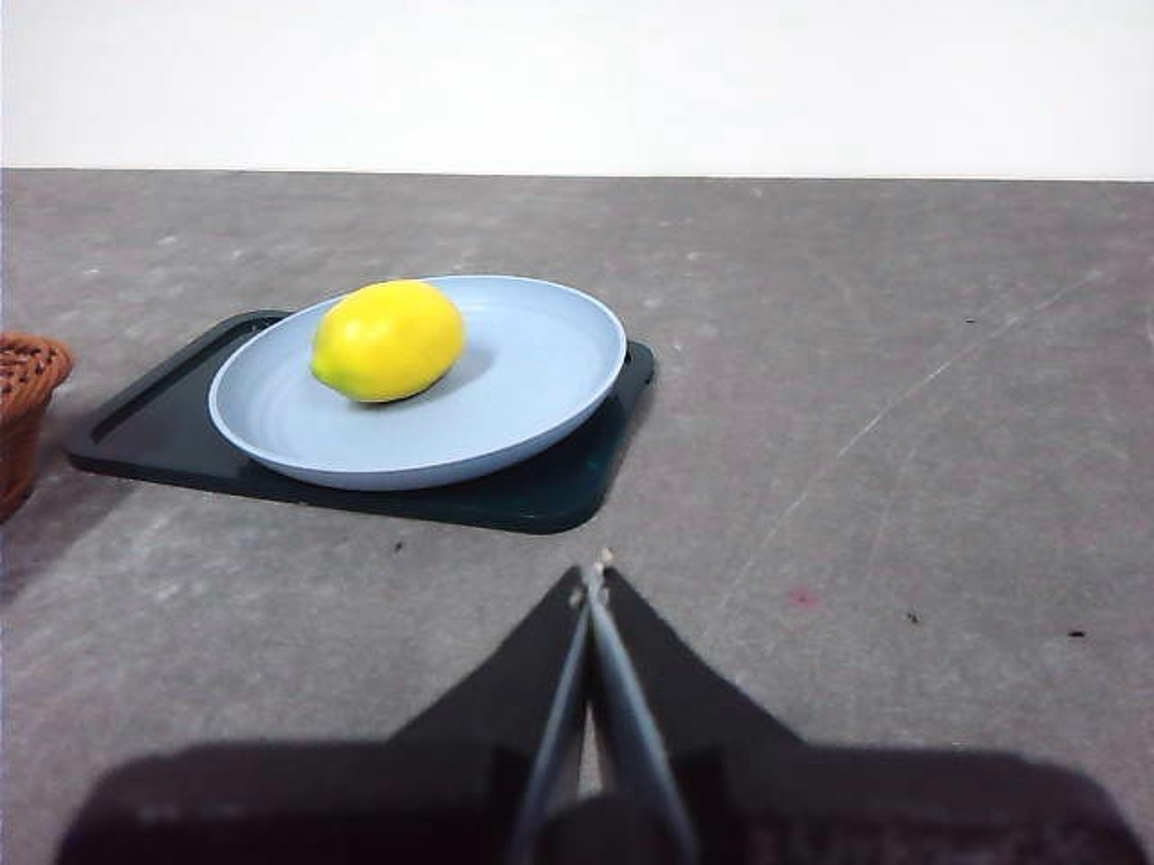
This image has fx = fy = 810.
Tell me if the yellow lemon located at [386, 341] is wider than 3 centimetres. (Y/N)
Y

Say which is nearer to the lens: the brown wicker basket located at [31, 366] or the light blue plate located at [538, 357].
the brown wicker basket

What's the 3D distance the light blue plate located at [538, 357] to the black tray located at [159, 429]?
19.2 centimetres

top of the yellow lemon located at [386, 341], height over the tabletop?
6.2 centimetres

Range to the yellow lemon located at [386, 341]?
37.7 centimetres

